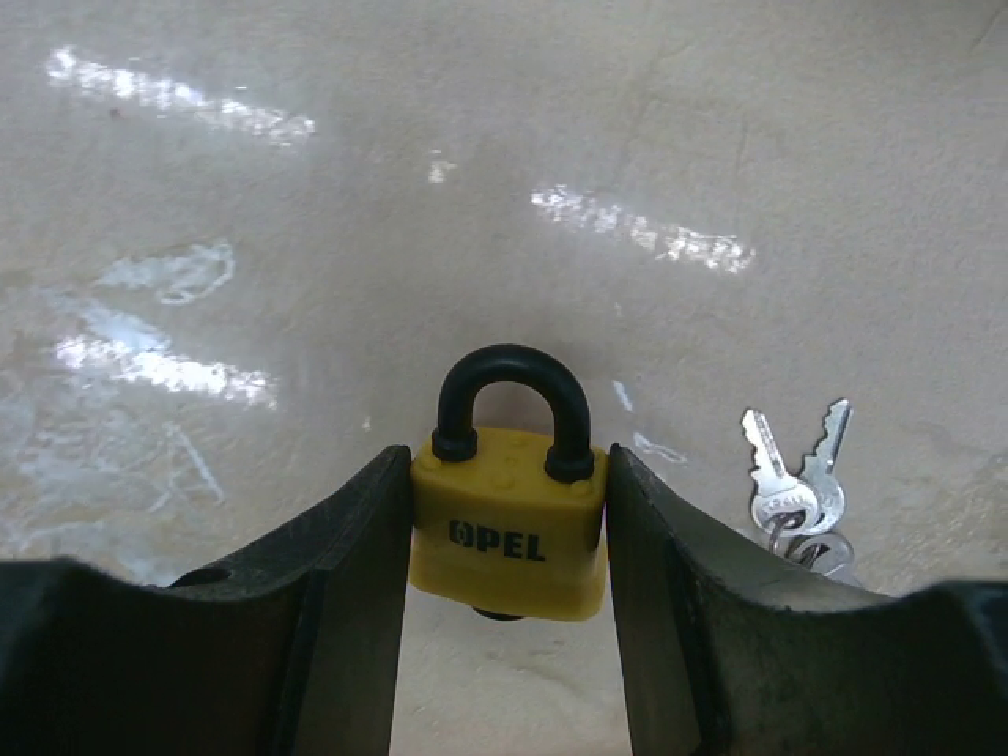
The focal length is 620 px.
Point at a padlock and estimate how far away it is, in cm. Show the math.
Pixel: (509, 503)
Edge pixels: (413, 480), (605, 483)
Span in the image = sqrt((605 - 413)**2 + (483 - 480)**2) = 192 px
Actual span ~ 4.2 cm
Depth = focal length * actual span / span in the image = 620 * 4.2 / 192 = 13.6 cm
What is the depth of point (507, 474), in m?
0.135
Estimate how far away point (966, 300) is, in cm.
16.7
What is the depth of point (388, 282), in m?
0.155
